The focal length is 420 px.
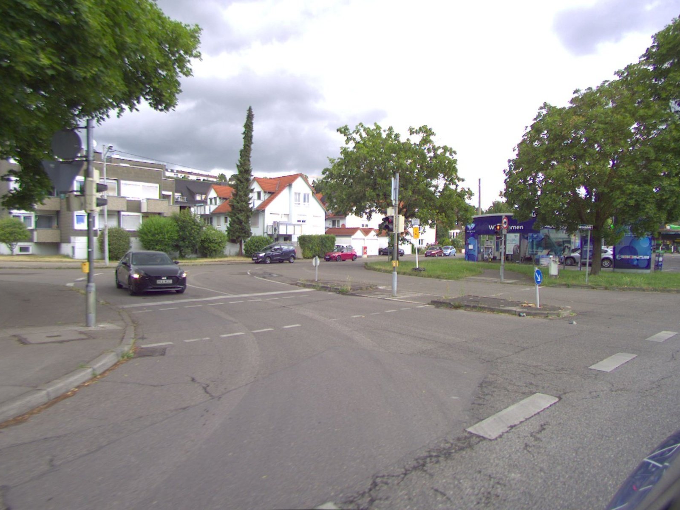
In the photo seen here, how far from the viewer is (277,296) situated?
14047 mm

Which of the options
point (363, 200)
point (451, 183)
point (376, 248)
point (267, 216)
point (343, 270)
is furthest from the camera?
point (376, 248)

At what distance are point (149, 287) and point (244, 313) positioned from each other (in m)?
5.05

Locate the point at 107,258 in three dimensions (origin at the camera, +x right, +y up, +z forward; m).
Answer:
(-16.68, -0.24, 29.47)

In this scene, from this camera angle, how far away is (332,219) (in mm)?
67144

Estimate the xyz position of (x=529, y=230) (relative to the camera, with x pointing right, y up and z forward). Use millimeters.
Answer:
(16231, 2047, 37094)

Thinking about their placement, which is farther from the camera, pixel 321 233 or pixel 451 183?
pixel 321 233

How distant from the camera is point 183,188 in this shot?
7683cm

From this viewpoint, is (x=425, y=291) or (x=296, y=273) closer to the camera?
(x=425, y=291)

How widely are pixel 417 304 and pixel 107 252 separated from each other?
25497 mm

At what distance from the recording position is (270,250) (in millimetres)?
37252

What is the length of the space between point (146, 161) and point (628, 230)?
45002 millimetres

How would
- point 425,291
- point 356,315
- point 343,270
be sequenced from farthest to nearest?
point 343,270
point 425,291
point 356,315

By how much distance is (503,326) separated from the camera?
356 inches

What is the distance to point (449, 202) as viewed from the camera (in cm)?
2862

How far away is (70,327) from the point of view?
773cm

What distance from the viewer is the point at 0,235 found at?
31.3 meters

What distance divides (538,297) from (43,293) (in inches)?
632

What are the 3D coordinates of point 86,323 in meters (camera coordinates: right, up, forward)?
(-4.91, -1.27, 7.95)

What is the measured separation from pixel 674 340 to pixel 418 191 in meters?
26.3

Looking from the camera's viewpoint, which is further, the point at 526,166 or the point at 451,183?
the point at 451,183

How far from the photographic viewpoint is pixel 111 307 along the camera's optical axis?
10.7 meters

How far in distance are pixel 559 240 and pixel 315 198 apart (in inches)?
1281
